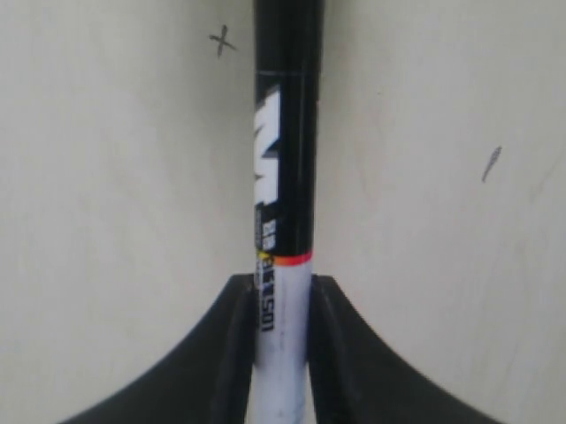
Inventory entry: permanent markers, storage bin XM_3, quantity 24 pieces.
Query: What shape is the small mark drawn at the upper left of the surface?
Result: A small cross
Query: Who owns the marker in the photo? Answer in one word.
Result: Unknown
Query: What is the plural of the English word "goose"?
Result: The plural of "goose" is "geese".
Query: Can you measure the spot at (91, 218) to the spot at (461, 208)? Use millimeters.
Result: It comes to 139 millimetres.
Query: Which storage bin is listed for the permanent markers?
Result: The permanent markers are listed in storage bin XM_3.
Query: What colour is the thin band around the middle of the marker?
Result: Red and yellow
